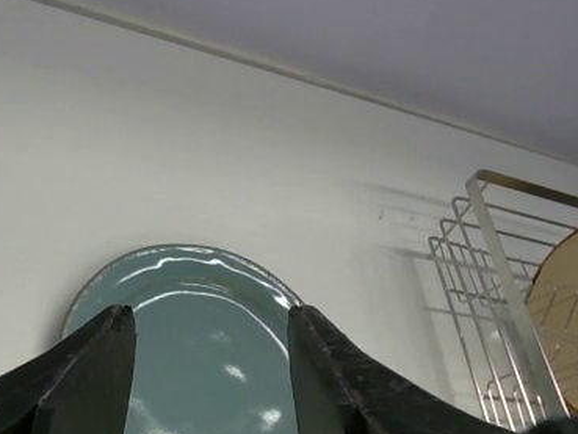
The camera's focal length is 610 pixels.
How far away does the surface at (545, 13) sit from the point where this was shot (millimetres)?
Close to 760mm.
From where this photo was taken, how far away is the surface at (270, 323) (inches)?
Approximately 19.2in.
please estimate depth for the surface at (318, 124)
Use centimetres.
About 70.2cm from the camera.
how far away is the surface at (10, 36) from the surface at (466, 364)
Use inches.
Around 20.5in.
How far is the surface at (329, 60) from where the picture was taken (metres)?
I'd estimate 0.768m.
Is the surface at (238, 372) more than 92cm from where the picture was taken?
No
